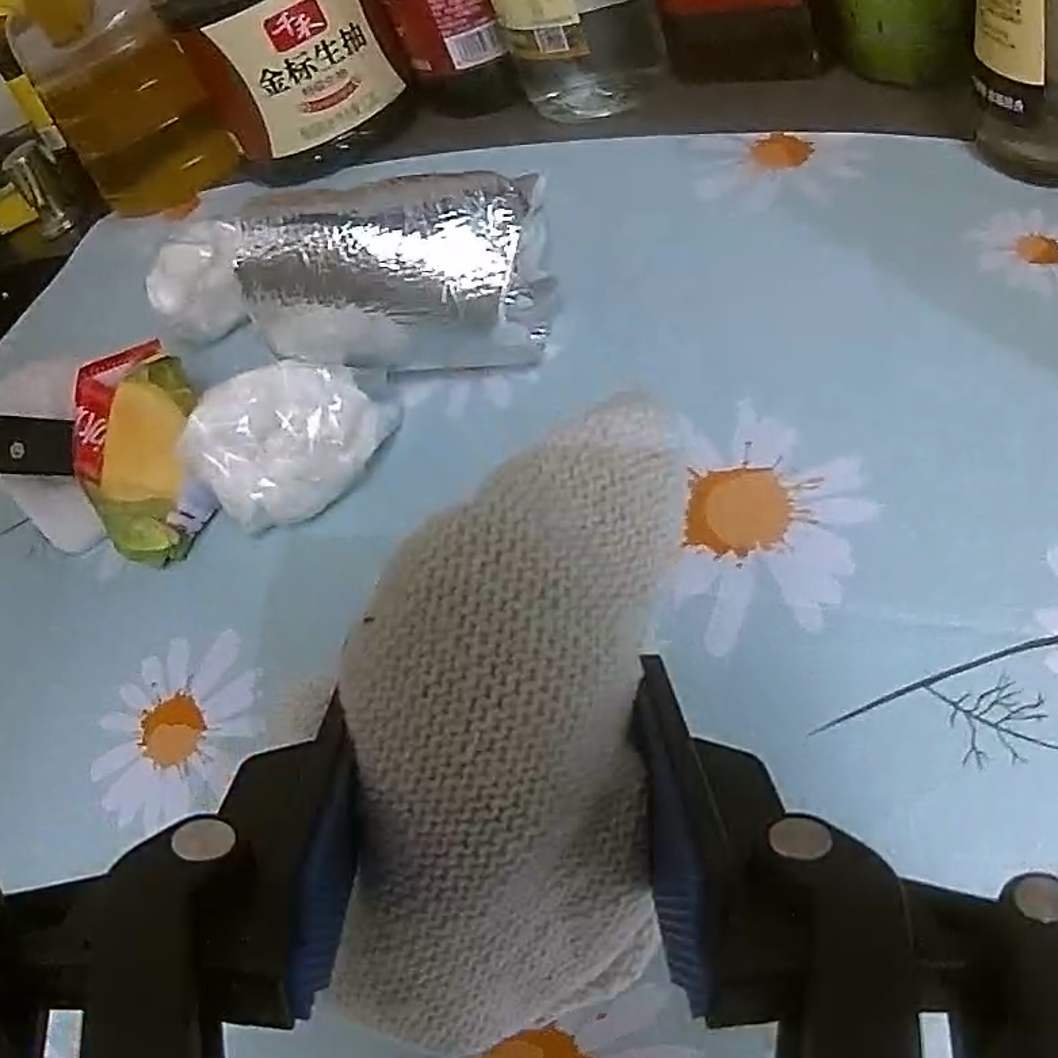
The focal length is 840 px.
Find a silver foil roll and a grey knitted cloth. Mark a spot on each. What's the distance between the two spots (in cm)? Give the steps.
Silver foil roll: at (409, 270), depth ≈ 21.8 cm
Grey knitted cloth: at (492, 656), depth ≈ 9.4 cm
Gap in the image plane ≈ 8.0 cm
Depth gap = 21.8 - 9.4 = 12.4 cm
Distance = √(gap in the image plane² + depth gap²) = √(8.0² + 12.4²) = 14.8 cm
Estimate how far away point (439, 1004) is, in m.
0.095
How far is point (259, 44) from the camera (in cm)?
31.2
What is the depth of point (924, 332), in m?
0.206
